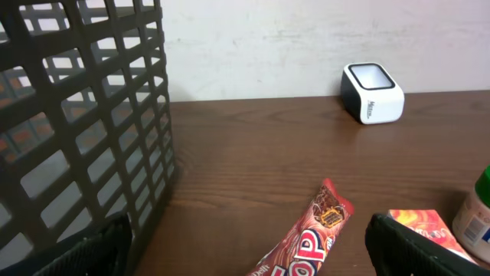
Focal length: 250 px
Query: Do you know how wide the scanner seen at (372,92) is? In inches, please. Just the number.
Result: 4.9
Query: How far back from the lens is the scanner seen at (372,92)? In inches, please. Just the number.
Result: 18.0
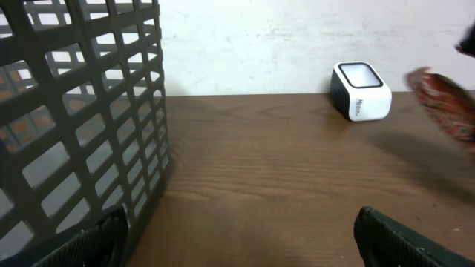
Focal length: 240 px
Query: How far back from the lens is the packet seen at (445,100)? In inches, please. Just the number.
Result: 10.1
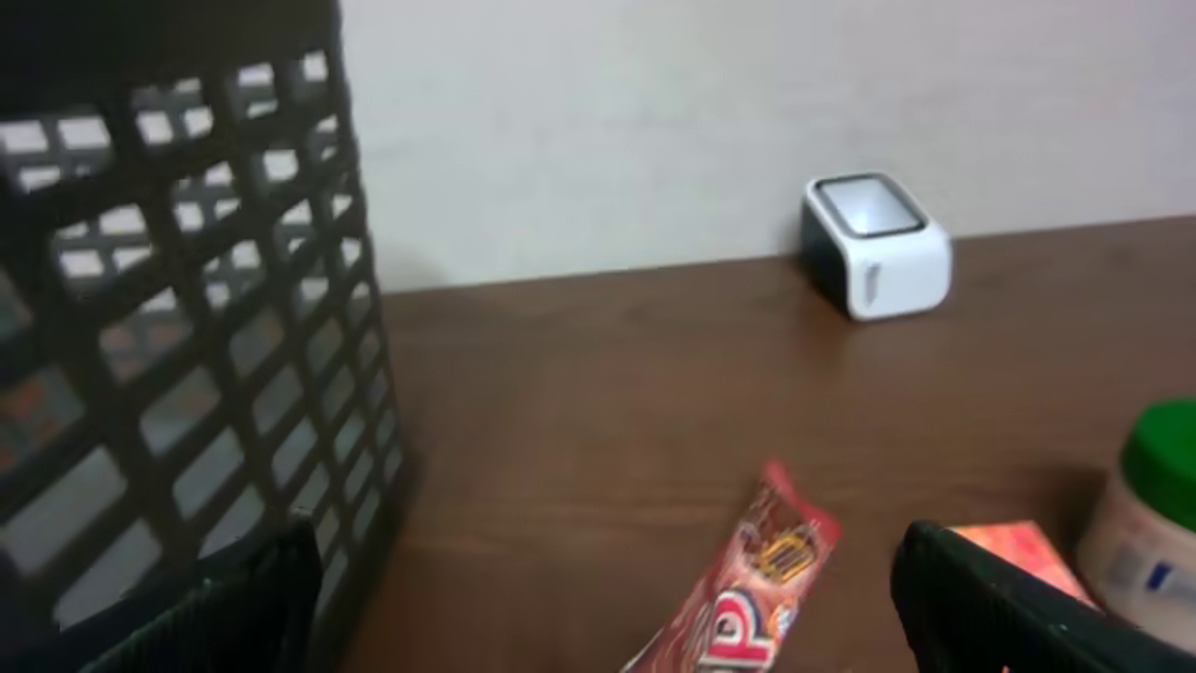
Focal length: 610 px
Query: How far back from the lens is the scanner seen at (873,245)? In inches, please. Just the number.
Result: 18.4
